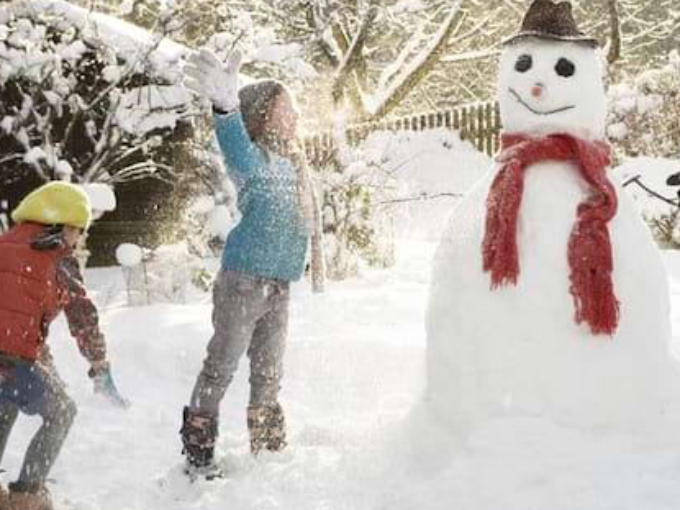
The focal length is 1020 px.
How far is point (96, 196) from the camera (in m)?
6.195
